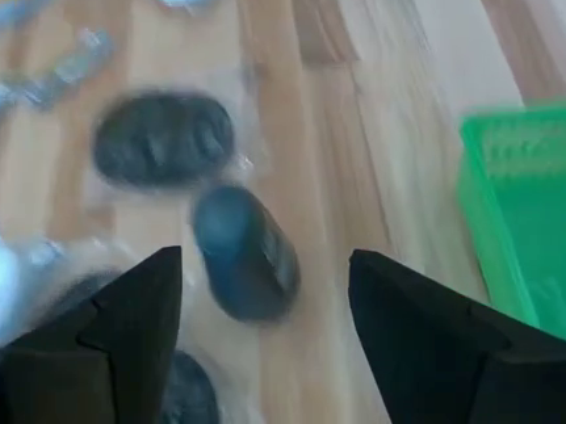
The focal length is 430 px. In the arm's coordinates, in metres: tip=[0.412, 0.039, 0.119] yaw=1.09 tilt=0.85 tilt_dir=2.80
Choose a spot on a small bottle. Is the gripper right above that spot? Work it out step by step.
Small bottle: pixel (244, 254)
Spot straight below the gripper: (284, 341)
Offset right in the picture ≈ -0.010 m
Offset up in the picture ≈ 0.014 m
Picture right, in the arm's axes = (cos(yaw), sin(yaw)) = (cos(1.09), sin(1.09)) = (0.462, 0.887)
Picture up, in the arm's axes = (-sin(yaw), cos(yaw)) = (-0.887, 0.462)
Move = offset right × picture right + offset up × picture up = -0.010 × (0.462, 0.887) + 0.014 × (-0.887, 0.462) = (-0.017, -0.002) m
New position = tip + move = (0.412, 0.039) + (-0.017, -0.002) = (0.395, 0.037) m
Length of the move = √((-0.017)² + (-0.002)²) = 0.017 m
Lined up (within 0.02 m)? 0.017 < 0.02, so yes
